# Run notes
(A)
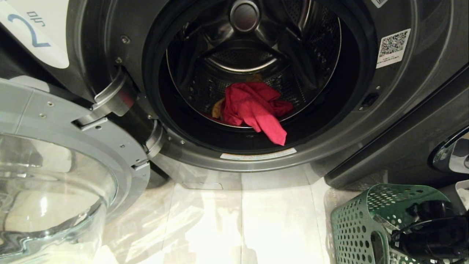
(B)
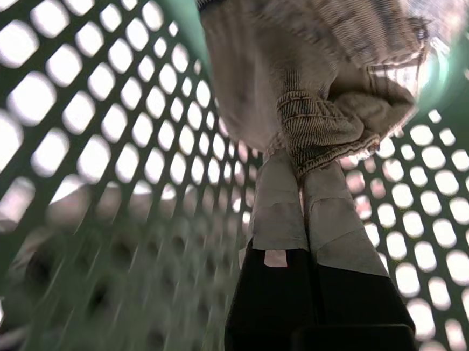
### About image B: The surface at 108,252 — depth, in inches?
7.2

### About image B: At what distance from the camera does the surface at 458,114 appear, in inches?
11.2

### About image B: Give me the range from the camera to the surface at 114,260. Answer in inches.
7.3

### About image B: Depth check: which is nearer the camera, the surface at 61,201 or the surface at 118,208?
surface at 61,201

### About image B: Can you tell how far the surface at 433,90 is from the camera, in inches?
12.1

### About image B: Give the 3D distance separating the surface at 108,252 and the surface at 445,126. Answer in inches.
11.3

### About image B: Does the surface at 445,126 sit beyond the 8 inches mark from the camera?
Yep.

